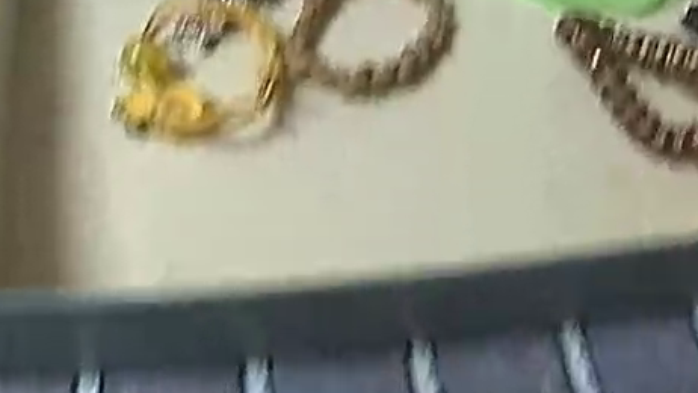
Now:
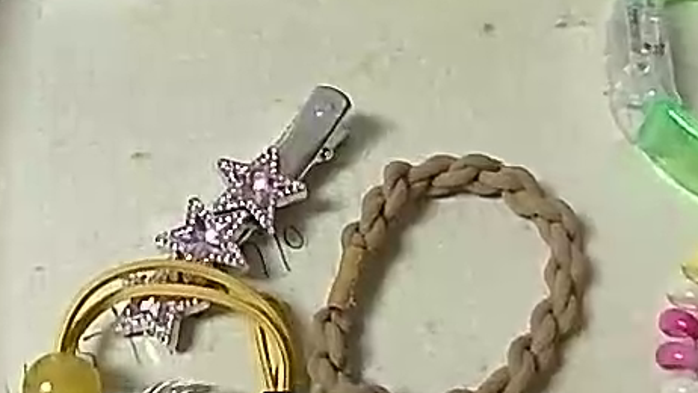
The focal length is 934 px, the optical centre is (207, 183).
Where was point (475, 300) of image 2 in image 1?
[381, 31]
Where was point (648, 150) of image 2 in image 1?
out of view
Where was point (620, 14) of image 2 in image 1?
out of view
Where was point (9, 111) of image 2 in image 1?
out of view
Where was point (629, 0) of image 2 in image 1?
out of view
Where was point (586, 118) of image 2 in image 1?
out of view
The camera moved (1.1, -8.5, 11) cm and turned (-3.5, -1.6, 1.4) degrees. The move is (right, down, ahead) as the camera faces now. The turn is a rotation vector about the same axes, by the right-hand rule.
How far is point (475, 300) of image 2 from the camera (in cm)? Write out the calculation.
In image 1: (381, 31)
Lens distortion: too large to triangulate
Depth ≈ 16.6 cm
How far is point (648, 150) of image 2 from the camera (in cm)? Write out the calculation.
In image 1: out of view, so can't triangulate
Depth ≈ 18.0 cm
